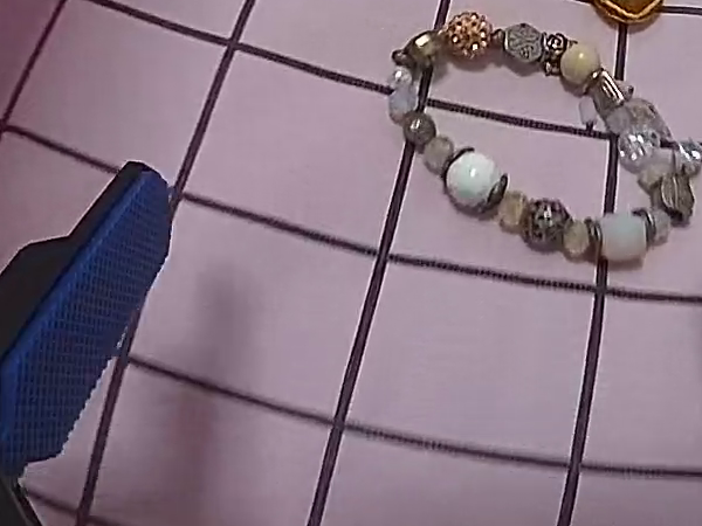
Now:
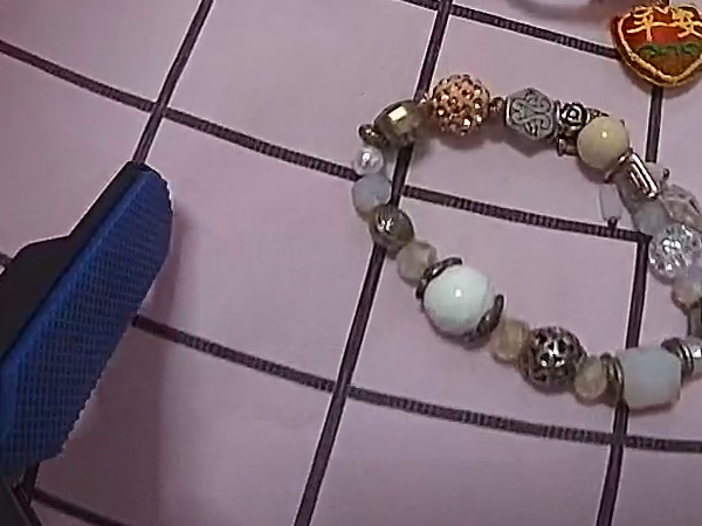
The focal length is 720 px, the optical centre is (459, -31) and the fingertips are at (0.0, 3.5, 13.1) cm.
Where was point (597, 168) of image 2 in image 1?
[576, 83]
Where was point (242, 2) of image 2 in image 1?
out of view
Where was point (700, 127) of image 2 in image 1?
[658, 54]
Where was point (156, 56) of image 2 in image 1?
[227, 3]
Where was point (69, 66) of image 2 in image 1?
[156, 12]
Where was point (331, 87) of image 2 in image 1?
[368, 24]
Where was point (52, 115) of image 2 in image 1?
[144, 52]
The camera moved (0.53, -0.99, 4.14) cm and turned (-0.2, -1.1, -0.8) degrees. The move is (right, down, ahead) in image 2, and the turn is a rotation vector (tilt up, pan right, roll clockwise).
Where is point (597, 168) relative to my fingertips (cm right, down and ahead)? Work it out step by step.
Match in image 1: (576, 83)
Lens distortion: small
With the camera's turn undone = (576, 83) rotated by (0.2, 1.1, 0.8) degrees = (589, 83)
Shift in y = 83 − 168 = -85 px
Pixels from centre = 83 − (-31) = 114 px
Depth = (focal length × move down − pixels from centre × move ahead) / shift = (720 × (-0.99) − 114 × 4.14) / (-85) = (-712.8 − 471.96) / (-85) = -1184.76 / (-85) = 13.9 cm
Right of the camera ≈ 2.8 cm
Down from the camera ≈ 4.0 cm
From the fingertips = (right, down, depth) − fingertips = (2.8, 4.0, 13.9) − (0.0, 3.5, 13.1) = (2.8, 0.5, 0.8) cm
Between the fingers? maybe
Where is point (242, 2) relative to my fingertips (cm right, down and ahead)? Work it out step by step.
Match in image 1: out of view, so can't triangulate
Depth by eye ≈ 14.2 cm
Right of the camera = (x − centre x) × depth / focal length = (242 − 459) × 14.2 / 720 = -4.3 cm
Down from the camera = (y − centre y) × depth / focal length = (2 − (-31)) × 14.2 / 720 = 0.7 cm
From the fingertips = (right, down, depth) − fingertips = (-4.3, 0.7, 14.2) − (0.0, 3.5, 13.1) = (-4.3, -2.8, 1.1) cm
Between the fingers? no
